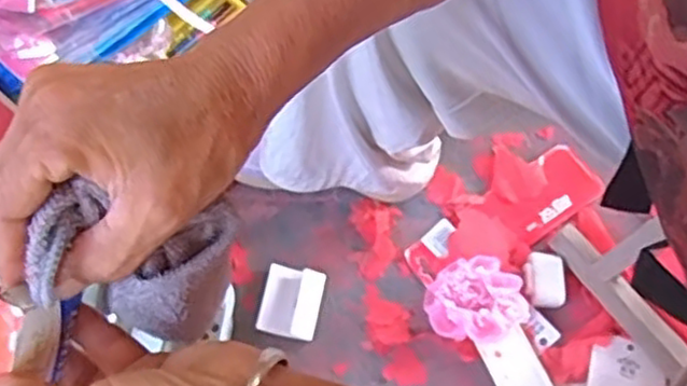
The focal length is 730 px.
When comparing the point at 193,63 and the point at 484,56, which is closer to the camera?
the point at 193,63

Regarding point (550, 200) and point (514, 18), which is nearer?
point (514, 18)

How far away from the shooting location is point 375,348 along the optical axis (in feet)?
2.460

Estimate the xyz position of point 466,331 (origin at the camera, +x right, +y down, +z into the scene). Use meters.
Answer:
(0.121, 0.136, 0.720)

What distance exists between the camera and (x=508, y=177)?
816mm

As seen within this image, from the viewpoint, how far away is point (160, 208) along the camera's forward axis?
259 mm

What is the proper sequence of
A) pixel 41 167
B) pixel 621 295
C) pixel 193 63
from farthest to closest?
pixel 621 295, pixel 193 63, pixel 41 167

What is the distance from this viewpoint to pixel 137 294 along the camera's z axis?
282mm

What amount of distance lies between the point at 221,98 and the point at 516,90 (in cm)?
26.4

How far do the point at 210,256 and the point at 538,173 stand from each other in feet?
1.955

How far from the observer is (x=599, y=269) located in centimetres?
74.0

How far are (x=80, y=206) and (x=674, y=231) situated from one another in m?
0.237

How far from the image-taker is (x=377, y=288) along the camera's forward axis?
30.27 inches

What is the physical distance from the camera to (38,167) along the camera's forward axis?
9.64 inches

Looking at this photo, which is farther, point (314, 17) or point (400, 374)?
point (400, 374)

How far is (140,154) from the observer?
0.833 ft

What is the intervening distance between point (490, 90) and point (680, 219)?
0.211 m

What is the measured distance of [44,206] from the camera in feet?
0.842

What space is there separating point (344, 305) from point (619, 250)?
0.936ft

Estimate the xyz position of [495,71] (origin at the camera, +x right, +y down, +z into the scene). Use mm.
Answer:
(97, -77, 467)

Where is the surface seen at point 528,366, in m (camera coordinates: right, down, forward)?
(0.183, 0.172, 0.728)

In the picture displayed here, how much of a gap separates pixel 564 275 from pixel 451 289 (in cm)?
12.3

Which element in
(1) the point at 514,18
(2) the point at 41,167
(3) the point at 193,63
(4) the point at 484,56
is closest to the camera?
(2) the point at 41,167
